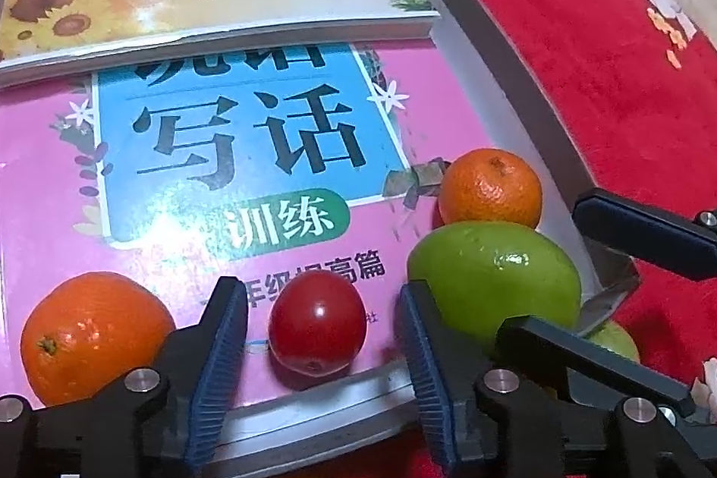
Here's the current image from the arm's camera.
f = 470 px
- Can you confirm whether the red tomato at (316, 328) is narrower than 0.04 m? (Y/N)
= Y
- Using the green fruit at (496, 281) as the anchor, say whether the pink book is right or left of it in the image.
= left
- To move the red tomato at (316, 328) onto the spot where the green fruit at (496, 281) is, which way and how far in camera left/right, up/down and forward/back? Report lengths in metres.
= 0.048 right / 0.010 up / 0.003 forward
